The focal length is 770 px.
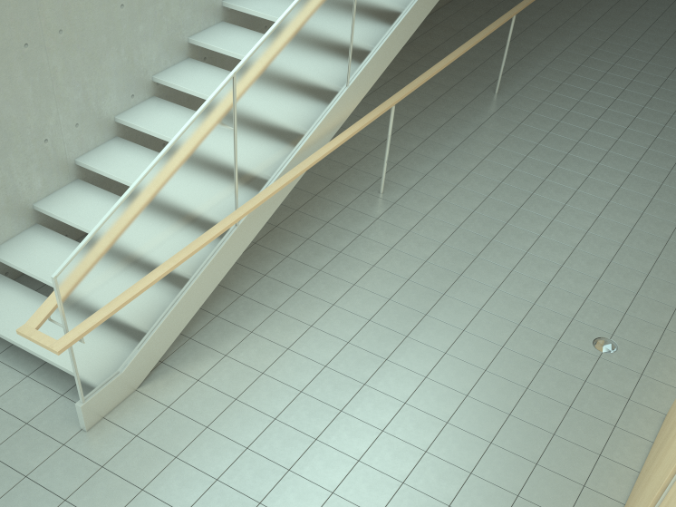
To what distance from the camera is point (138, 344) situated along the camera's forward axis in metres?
5.06

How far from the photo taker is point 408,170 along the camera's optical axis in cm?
794

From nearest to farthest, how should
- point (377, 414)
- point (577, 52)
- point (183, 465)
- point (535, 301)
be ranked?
point (183, 465), point (377, 414), point (535, 301), point (577, 52)

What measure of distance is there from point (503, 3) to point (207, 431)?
8.93m

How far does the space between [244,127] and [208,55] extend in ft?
7.50

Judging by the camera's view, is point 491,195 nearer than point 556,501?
No

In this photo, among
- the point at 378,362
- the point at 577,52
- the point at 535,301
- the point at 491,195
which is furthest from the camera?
the point at 577,52

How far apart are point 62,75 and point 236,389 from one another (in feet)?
8.54

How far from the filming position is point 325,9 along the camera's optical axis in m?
5.87

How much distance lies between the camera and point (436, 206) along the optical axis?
293 inches

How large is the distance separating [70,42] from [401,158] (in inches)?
133

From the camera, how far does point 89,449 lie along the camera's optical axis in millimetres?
4678

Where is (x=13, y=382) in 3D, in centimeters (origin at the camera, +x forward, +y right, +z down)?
(512, -221, 84)

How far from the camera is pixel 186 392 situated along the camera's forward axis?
204 inches

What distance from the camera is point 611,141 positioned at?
8783mm

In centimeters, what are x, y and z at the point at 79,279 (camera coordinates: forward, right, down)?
(439, -145, 14)

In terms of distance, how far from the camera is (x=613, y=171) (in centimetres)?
825

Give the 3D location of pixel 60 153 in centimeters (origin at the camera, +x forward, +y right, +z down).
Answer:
(616, -210, -72)

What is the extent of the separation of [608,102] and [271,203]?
5.19 m

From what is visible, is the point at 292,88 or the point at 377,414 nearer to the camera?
the point at 377,414

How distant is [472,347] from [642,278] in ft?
6.08

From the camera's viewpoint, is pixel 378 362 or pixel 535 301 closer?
pixel 378 362

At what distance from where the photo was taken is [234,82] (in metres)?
5.16
